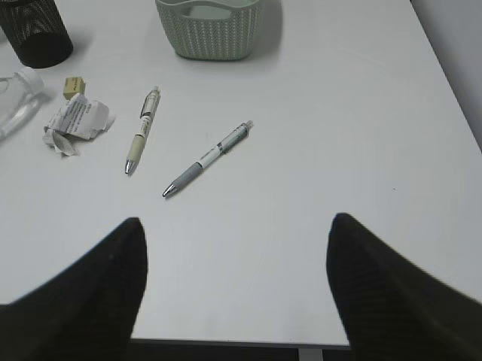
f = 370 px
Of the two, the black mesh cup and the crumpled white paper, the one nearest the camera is the crumpled white paper.
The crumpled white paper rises 1.6 inches from the table.
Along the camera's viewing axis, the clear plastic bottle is 18.2 inches out.
